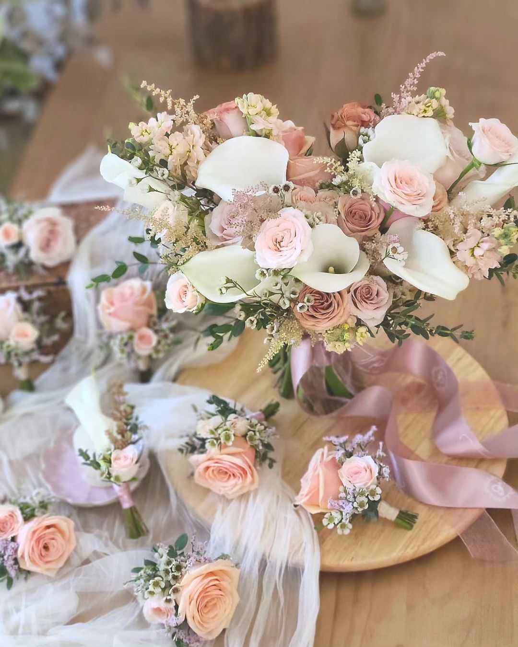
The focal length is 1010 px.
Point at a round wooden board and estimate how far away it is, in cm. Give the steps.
Pixel: (309, 439)
Opposite edges: (180, 380), (501, 475)
Apparent size = √((501 − 180)² + (475 − 380)²) = 335 px
True size ≈ 30.9 cm
Depth = focal length × true size ÷ apparent size = 1010 × 30.9 ÷ 335 = 93.2 cm
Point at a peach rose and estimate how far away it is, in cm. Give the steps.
Pixel: (209, 597)
Opposite edges: (200, 637), (218, 560)
Apparent size = √((218 − 200)² + (637 − 560)²) = 79 px
True size ≈ 6.5 cm
Depth = focal length × true size ÷ apparent size = 1010 × 6.5 ÷ 79 = 83.1 cm
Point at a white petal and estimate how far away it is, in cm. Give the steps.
Pixel: (242, 166)
Opposite edges: (197, 177), (288, 154)
Apparent size = √((288 − 197)² + (177 − 154)²) = 94 px
True size ≈ 7.2 cm
Depth = focal length × true size ÷ apparent size = 1010 × 7.2 ÷ 94 = 77.4 cm
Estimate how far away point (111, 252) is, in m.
1.087
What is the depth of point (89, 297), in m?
1.076
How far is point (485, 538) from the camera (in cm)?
86.3
